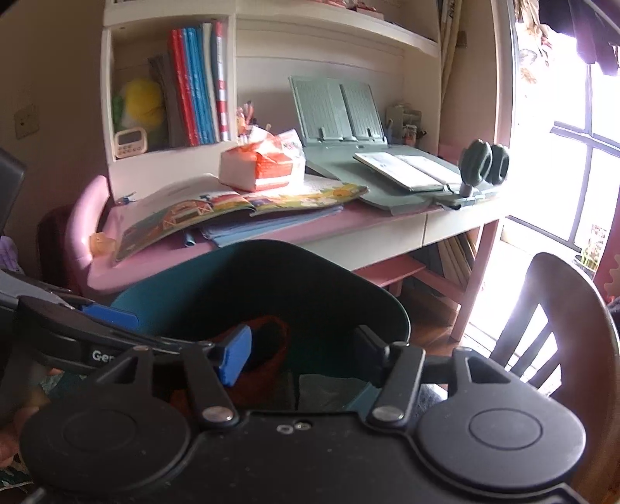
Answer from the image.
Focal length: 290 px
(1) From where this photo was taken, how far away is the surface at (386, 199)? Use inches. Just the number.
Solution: 18.0
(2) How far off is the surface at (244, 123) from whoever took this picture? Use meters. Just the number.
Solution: 0.632
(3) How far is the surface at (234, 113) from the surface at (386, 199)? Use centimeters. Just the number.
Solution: 40.1
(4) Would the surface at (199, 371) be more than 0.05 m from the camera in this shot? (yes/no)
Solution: Yes.
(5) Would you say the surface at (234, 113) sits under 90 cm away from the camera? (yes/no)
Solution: Yes.
